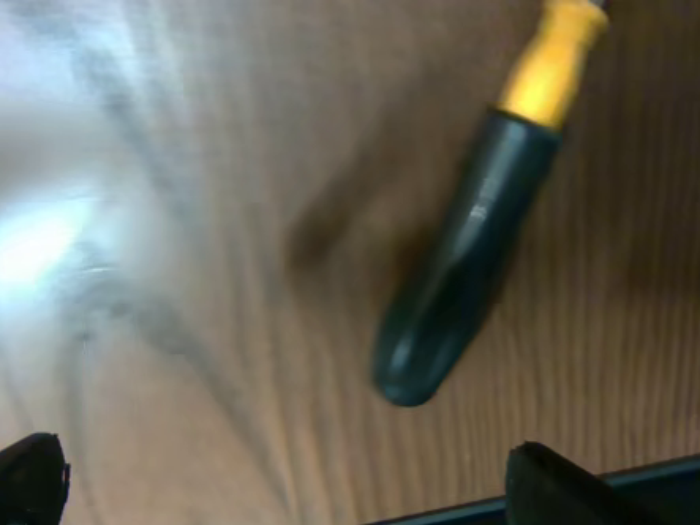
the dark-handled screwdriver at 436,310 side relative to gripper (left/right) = right
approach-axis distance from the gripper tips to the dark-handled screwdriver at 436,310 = 3.5 centimeters
